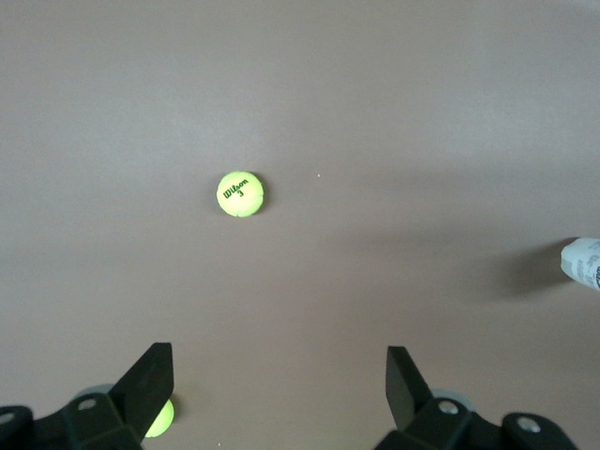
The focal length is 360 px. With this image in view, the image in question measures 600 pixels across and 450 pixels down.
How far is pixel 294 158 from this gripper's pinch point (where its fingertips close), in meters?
0.44

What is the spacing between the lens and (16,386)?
2.157ft

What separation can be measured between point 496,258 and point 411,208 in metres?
0.17

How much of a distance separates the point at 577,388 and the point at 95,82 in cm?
95.9

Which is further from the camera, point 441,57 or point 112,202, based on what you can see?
point 112,202

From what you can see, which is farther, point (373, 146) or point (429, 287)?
point (429, 287)

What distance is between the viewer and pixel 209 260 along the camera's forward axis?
0.61 m

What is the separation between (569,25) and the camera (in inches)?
20.85

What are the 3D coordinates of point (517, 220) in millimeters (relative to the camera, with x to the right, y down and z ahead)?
(349, -13, 586)

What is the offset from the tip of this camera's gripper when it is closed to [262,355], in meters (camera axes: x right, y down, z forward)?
(-0.062, 0.161, 0.474)

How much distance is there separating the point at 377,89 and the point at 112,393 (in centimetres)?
53.7

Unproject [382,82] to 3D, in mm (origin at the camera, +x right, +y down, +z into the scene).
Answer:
(120, -223, 548)

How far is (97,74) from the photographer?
552mm

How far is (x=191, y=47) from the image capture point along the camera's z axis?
1.781 feet

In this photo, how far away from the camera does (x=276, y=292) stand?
615mm

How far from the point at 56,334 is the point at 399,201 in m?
0.64

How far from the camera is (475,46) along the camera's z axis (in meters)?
0.54

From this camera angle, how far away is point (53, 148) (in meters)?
0.57

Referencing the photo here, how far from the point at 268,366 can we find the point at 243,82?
0.48m

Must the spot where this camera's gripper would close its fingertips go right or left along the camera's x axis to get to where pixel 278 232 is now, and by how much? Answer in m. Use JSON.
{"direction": "left", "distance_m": 0.029}

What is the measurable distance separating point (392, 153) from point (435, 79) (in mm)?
126

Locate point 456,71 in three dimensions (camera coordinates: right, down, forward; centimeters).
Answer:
(23.1, -23.7, 54.4)

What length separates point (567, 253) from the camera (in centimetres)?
57.7

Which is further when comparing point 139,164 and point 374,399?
point 374,399

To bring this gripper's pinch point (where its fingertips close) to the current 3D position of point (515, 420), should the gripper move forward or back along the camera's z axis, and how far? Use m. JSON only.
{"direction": "back", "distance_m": 0.067}
